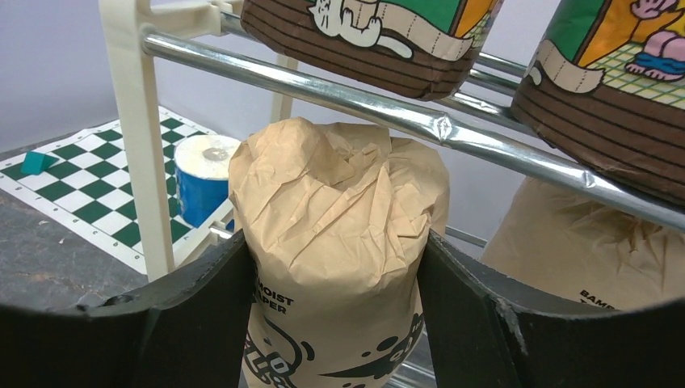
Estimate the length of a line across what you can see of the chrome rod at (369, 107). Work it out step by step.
Actual size ≈ 20.1 cm
Opposite edges: (143, 32), (675, 209)
Apparent size = sqrt((675 - 143)^2 + (209 - 32)^2) = 561 px
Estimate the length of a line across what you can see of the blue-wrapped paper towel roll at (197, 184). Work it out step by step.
Actual size ≈ 13.6 cm
Opposite edges: (189, 223), (209, 135)
Apparent size = sqrt((209 - 189)^2 + (223 - 135)^2) = 90 px
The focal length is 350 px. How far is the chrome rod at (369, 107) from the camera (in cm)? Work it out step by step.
Distance = focal length * actual size / apparent size = 350 * 20.1 / 561 = 12.5 cm
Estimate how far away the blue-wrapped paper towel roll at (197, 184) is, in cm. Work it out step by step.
Distance = focal length * actual size / apparent size = 350 * 13.6 / 90 = 52.9 cm
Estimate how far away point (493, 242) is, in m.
0.245
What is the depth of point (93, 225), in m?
0.483
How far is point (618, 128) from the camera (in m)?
0.111
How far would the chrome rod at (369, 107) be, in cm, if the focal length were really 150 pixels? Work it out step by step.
Distance = focal length * actual size / apparent size = 150 * 20.1 / 561 = 5.4 cm
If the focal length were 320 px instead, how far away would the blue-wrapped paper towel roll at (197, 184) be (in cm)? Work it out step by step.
Distance = focal length * actual size / apparent size = 320 * 13.6 / 90 = 48.4 cm
